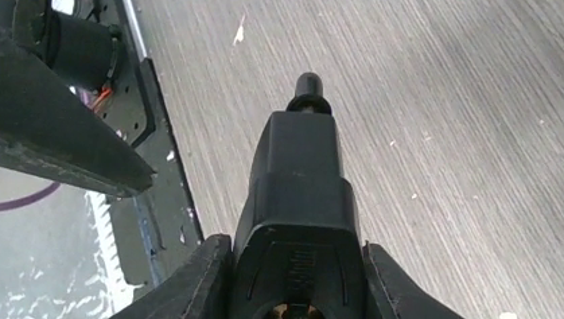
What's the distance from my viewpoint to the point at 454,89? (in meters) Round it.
0.31 m
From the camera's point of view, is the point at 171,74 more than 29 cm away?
yes
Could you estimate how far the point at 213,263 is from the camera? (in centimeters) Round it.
12 cm
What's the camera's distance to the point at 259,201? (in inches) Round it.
5 in
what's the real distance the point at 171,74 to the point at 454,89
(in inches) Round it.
11 in
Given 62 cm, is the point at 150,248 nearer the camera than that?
yes
